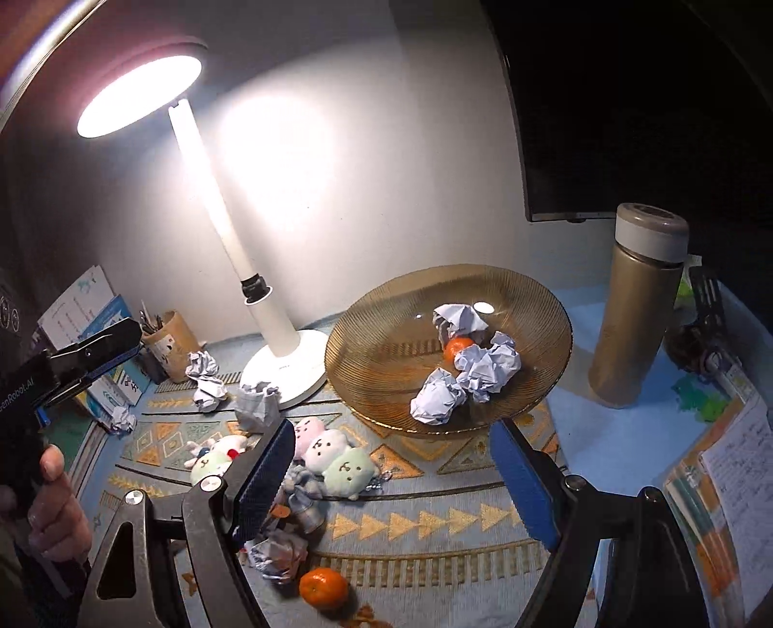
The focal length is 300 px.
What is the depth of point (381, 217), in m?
0.383
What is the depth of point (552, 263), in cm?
40.4
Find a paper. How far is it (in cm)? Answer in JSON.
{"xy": [433, 406], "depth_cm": 27.2}
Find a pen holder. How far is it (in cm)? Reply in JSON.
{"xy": [173, 341], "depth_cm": 44.5}
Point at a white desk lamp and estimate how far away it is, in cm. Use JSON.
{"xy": [291, 361], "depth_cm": 42.4}
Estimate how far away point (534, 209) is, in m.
0.261
